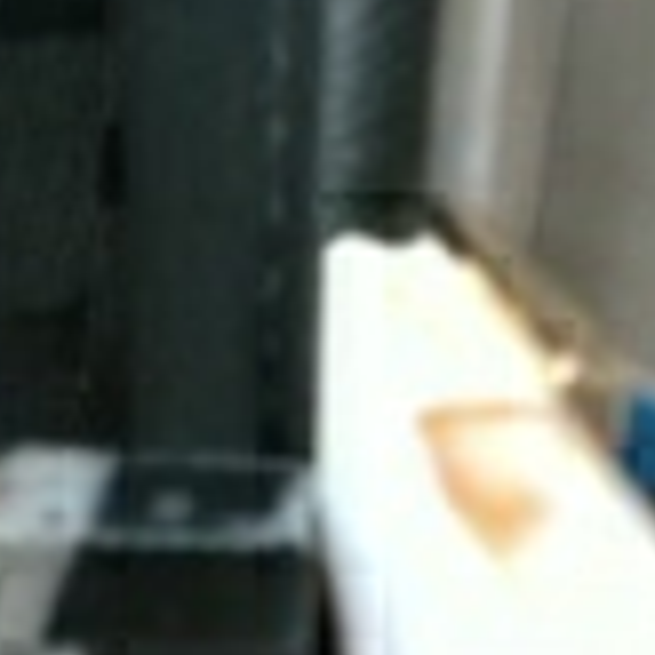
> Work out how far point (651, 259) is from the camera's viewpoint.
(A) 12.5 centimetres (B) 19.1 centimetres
B
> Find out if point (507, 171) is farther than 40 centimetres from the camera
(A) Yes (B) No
B
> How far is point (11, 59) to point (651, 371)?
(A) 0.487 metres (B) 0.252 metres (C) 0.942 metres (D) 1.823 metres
B
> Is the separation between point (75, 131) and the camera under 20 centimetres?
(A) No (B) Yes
A
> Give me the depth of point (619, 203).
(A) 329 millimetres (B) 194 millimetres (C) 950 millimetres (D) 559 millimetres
B
